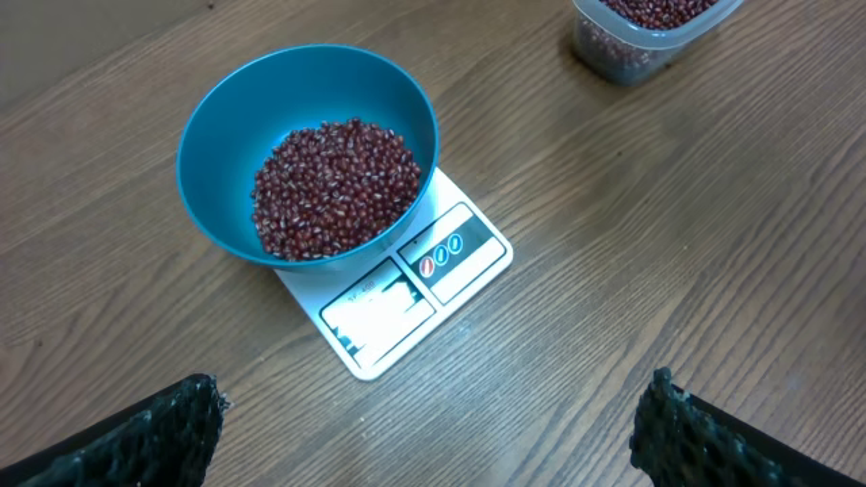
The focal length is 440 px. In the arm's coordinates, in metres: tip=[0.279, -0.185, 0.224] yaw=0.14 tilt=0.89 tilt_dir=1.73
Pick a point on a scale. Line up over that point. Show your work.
Scale: at (376, 305)
Spot straight below the gripper: (437, 431)
Offset right in the image ≈ -0.045 m
Offset up in the image ≈ 0.085 m
Image right, in the arm's axes = (cos(yaw), sin(yaw)) = (cos(0.14), sin(0.14)) = (0.990, 0.140)
Image up, in the arm's axes = (-sin(yaw), cos(yaw)) = (-0.140, 0.990)
Move = offset right · image right + offset up · image up = -0.045 · (0.990, 0.140) + 0.085 · (-0.140, 0.990) = (-0.056, 0.078) m
Goal = tip + move = (0.279, -0.185) + (-0.056, 0.078) = (0.223, -0.107) m
Distance to move = √((-0.056)² + 0.078²) = 0.096 m
Lined up to begin with (within 0.02 m)? 0.096 ≥ 0.02, so no
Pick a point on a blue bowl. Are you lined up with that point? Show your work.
Blue bowl: at (307, 85)
Spot straight below the gripper: (437, 431)
Offset right in the image ≈ -0.103 m
Offset up in the image ≈ 0.246 m
Image right, in the arm's axes = (cos(yaw), sin(yaw)) = (cos(0.14), sin(0.14)) = (0.990, 0.140)
Image up, in the arm's axes = (-sin(yaw), cos(yaw)) = (-0.140, 0.990)
Move = offset right · image right + offset up · image up = -0.103 · (0.990, 0.140) + 0.246 · (-0.140, 0.990) = (-0.136, 0.229) m
Goal = tip + move = (0.279, -0.185) + (-0.136, 0.229) = (0.143, 0.044) m
Distance to move = √((-0.136)² + 0.229²) = 0.266 m
Lined up (within 0.02 m)? 0.266 ≥ 0.02, so no
